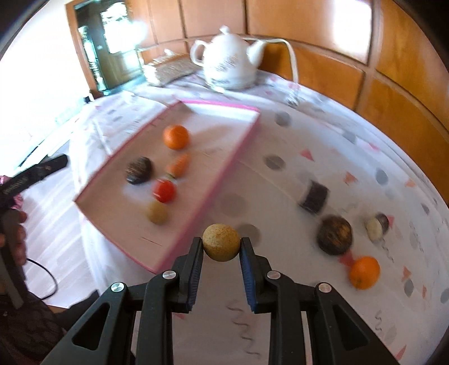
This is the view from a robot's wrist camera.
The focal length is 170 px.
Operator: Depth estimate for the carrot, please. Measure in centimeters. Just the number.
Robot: 22.1
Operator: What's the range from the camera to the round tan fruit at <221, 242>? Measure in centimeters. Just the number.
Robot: 10.7
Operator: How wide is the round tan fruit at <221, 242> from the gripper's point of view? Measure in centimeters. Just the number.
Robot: 2.5
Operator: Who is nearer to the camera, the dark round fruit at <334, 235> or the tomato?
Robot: dark round fruit
